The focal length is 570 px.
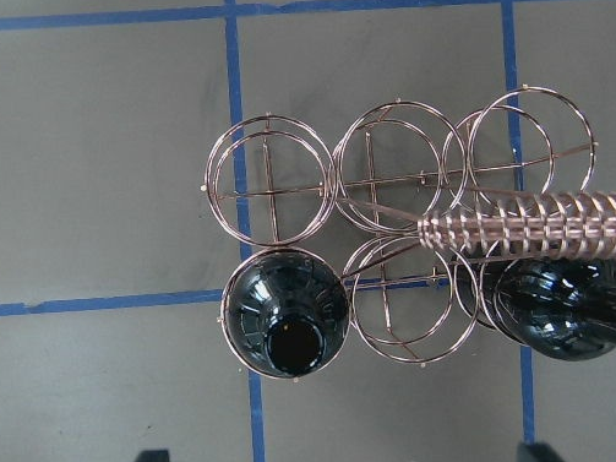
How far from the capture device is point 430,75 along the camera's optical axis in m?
0.49

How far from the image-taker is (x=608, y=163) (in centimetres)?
49.7

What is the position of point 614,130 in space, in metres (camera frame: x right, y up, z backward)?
(0.267, 0.087, -0.497)

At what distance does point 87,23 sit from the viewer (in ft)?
1.56

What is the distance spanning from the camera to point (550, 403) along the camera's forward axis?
0.50m

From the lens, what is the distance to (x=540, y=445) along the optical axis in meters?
0.14

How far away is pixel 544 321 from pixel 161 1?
387mm

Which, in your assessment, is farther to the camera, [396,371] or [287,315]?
[396,371]

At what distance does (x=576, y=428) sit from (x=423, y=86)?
32.9cm

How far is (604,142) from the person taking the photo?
0.50 meters

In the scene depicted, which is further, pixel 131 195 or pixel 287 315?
pixel 131 195

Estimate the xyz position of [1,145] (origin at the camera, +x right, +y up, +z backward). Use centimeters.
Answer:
(-25.7, 7.2, -47.3)

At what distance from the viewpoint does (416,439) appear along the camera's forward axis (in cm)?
49.2

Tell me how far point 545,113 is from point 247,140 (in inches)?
10.14

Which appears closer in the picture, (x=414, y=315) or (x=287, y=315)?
(x=287, y=315)

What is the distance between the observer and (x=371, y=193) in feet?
1.60

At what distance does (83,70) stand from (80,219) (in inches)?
4.93

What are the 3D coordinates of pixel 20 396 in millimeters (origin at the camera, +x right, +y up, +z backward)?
(-245, -141, -476)

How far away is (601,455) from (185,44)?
0.51 m

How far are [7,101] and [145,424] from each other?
29.7cm

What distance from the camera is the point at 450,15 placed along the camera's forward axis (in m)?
0.49
